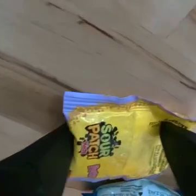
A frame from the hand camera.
[INFO] the yellow candy at (116, 135) sideways distance from gripper: left by 0.4 centimeters
